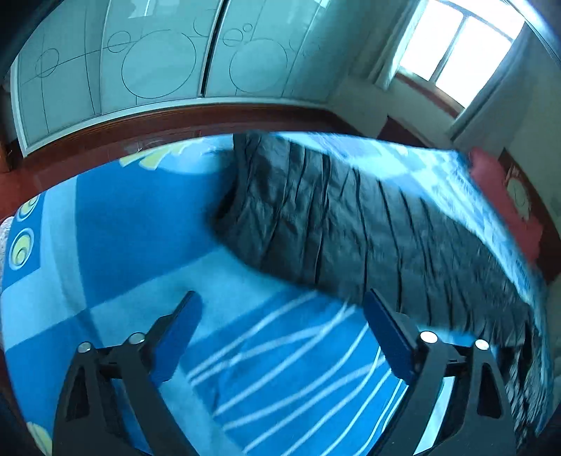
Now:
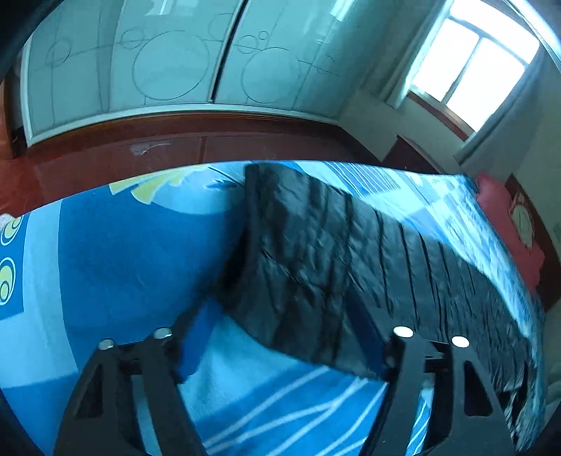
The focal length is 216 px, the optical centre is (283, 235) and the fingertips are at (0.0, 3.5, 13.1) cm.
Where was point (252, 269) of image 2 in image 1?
[240, 206]
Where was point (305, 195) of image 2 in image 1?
[286, 153]
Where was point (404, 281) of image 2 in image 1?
[383, 224]
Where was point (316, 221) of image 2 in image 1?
[296, 172]
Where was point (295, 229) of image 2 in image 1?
[277, 178]
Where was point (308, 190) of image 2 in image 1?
[288, 150]
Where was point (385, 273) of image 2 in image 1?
[363, 215]
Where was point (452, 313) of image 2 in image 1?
[438, 259]
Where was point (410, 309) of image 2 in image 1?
[391, 249]
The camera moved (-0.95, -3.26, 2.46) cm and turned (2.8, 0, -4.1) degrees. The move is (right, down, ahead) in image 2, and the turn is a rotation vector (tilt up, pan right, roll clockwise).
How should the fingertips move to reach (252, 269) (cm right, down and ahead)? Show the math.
Match in image 1: (240, 206)
Lens distortion: small
Corrected for the turn = (240, 206) rotated by (-2.8, 0, 4.1) degrees = (242, 214)
Parallax in y = 214 - 269 = -55 px
Pixels from centre = 214 - 235 = -21 px
Depth = (focal length * move down - pixels from centre * move ahead) / parallax = (216 * (-3.26) - (-21) * 2.46) / (-55) = (-704.16 - (-51.66)) / (-55) = -652.5 / (-55) = 11.9 cm
Right of the camera = (x - centre x) * depth / focal length = (252 - 283) * 11.9 / 216 = -1.7 cm
Down from the camera = (y - centre y) * depth / focal length = (269 - 235) * 11.9 / 216 = 1.9 cm
From the fingertips = (right, down, depth) - fingertips = (-1.7, 1.9, 11.9) - (0.0, 3.5, 13.1) = (-1.7, -1.6, -1.2) cm
Between the fingers? maybe
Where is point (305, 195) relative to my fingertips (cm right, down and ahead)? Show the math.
Match in image 1: (286, 153)
Lens distortion: too large to triangulate
Depth by eye: about 16.1 cm
Right of the camera = (x - centre x) * depth / focal length = (305 - 283) * 16.1 / 216 = 1.6 cm
Down from the camera = (y - centre y) * depth / focal length = (195 - 235) * 16.1 / 216 = -3.0 cm
From the fingertips = (right, down, depth) - fingertips = (1.6, -3.0, 16.1) - (0.0, 3.5, 13.1) = (1.6, -6.5, 3.0) cm
Between the fingers? no
